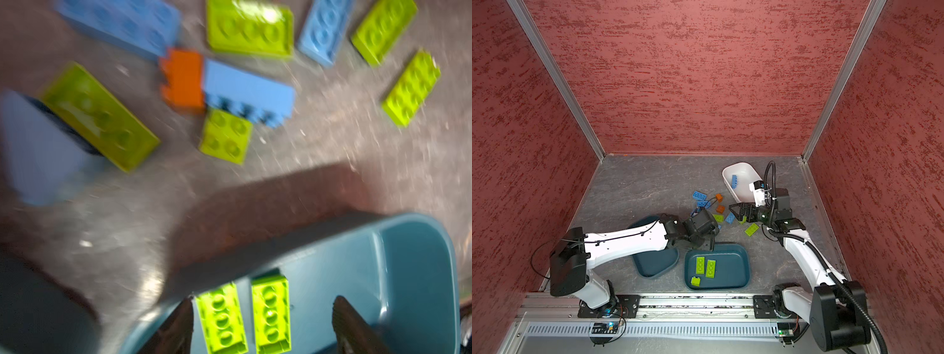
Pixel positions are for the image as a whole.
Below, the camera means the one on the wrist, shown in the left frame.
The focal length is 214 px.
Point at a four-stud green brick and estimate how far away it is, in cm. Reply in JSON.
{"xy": [226, 136], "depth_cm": 15.8}
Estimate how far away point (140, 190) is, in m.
0.17
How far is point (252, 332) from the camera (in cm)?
19.9
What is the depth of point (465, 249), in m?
0.27
